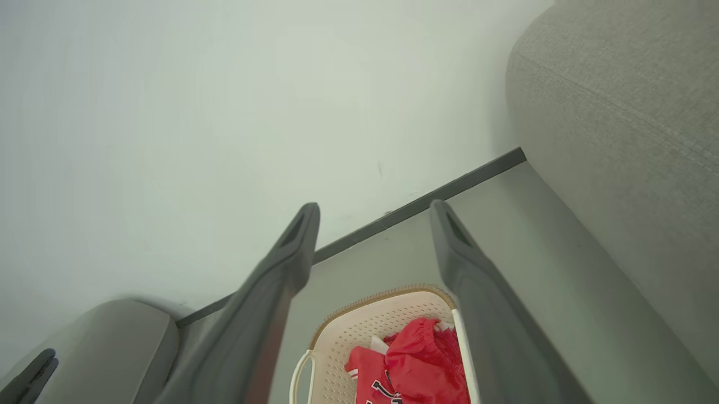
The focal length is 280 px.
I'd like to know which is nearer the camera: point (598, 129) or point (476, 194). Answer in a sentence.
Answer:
Of the two, point (598, 129) and point (476, 194), the one nearest the camera is point (598, 129).
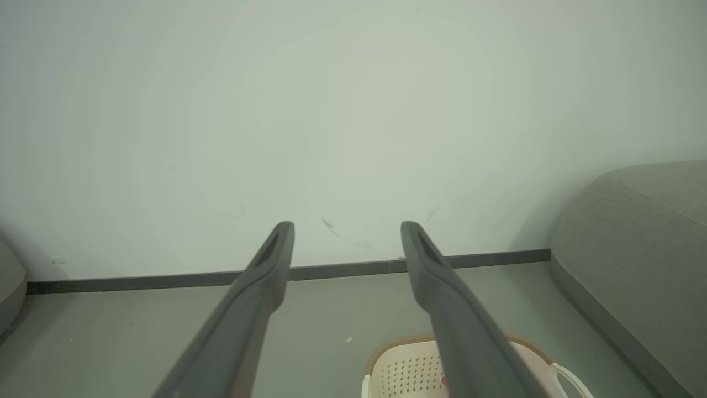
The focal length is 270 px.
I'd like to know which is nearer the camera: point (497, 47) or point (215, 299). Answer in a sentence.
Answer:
Of the two, point (497, 47) and point (215, 299), the one nearest the camera is point (497, 47).
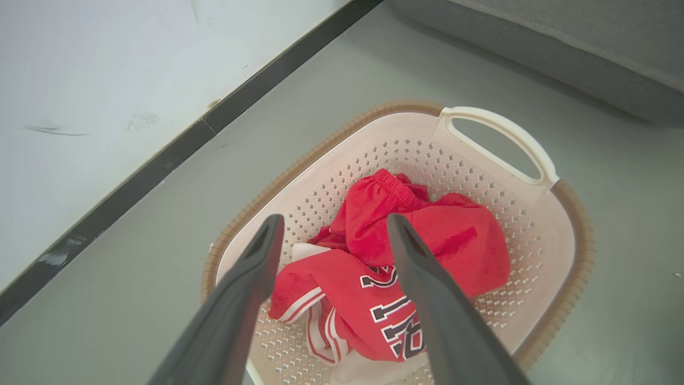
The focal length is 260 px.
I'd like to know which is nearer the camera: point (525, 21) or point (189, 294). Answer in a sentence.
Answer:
Of the two, point (525, 21) and point (189, 294), the one nearest the camera is point (525, 21).
